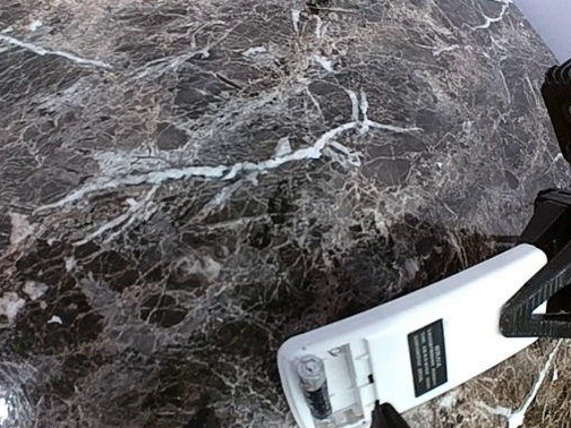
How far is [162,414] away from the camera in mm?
142

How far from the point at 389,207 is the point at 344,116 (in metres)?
0.061

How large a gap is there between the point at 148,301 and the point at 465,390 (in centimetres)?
17.9

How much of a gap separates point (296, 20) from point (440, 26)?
154mm

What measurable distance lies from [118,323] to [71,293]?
0.024 meters

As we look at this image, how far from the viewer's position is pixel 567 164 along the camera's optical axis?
315 millimetres

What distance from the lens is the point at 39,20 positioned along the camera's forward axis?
0.592 feet

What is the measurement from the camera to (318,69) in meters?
0.235

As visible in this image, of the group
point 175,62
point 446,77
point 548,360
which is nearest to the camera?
point 175,62

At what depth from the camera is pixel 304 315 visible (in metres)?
0.178

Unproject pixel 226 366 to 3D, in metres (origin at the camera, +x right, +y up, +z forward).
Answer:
(-0.026, -0.066, 0.158)

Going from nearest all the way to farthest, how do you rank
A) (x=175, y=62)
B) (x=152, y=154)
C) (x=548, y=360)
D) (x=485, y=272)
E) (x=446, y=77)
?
(x=485, y=272)
(x=152, y=154)
(x=175, y=62)
(x=548, y=360)
(x=446, y=77)

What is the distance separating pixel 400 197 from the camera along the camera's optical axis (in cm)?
22.1

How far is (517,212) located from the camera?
258mm

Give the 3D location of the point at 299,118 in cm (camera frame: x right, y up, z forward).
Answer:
(0.8, 5.4, 21.5)

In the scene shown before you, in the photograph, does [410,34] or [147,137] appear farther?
[410,34]

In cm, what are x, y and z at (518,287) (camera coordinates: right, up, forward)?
(10.4, -3.2, 15.0)

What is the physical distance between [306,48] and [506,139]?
183 mm

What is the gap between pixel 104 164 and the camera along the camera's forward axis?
0.555 ft

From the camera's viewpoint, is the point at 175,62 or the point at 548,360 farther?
the point at 548,360

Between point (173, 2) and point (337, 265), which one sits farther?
point (173, 2)

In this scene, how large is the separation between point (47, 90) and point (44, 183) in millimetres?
54

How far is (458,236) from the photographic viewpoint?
0.228m
